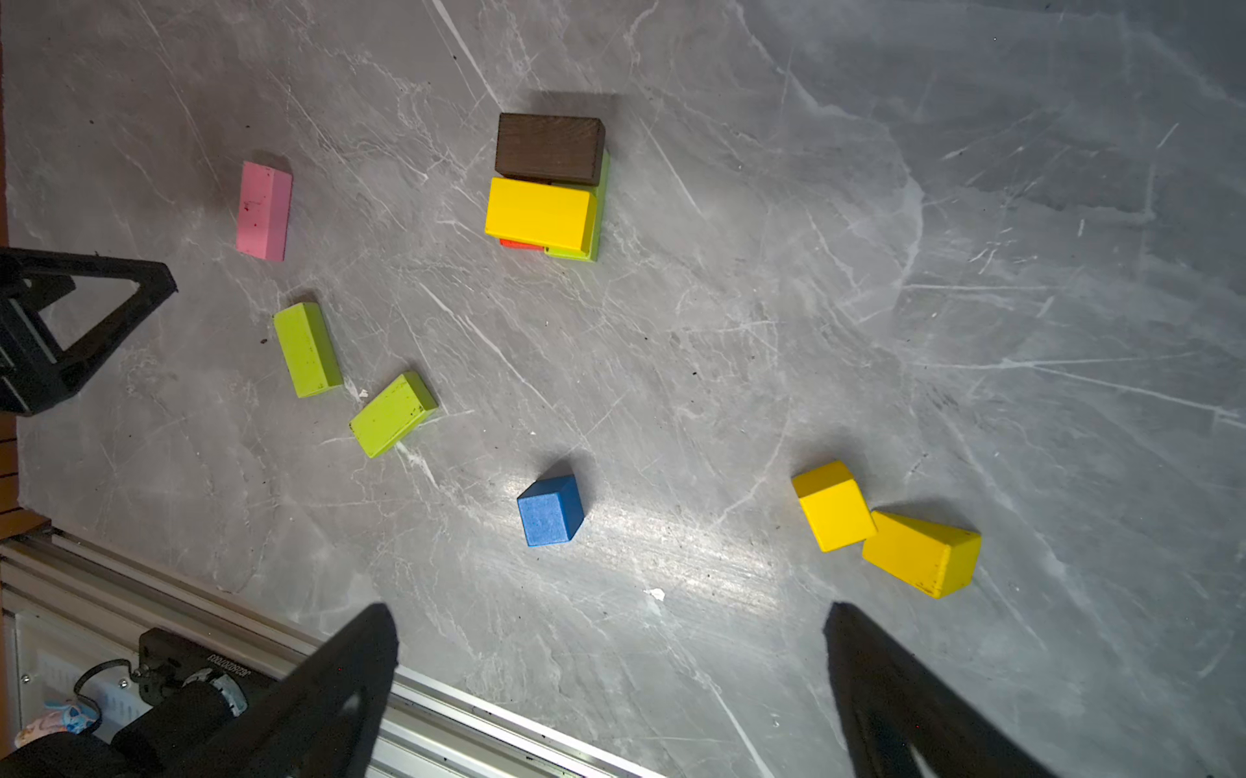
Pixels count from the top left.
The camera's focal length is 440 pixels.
Q: How long would the yellow bar @ (542, 214) be if I held it up to a ruler? Tell me briefly.
A: It's about 2.5 inches long.
Q: Along whichever side is longest, how long is the brown bar @ (547, 147)? Tell me briefly.
A: Approximately 2.4 inches.
Q: What's the distance to the brown bar @ (547, 147) from the camera position? Tell me briefly.
A: I'd estimate 9.5 inches.
Q: Need the farther of the yellow wooden cube @ (928, 552) and the pink block from the camera. Tell me briefly.
A: The pink block is further.
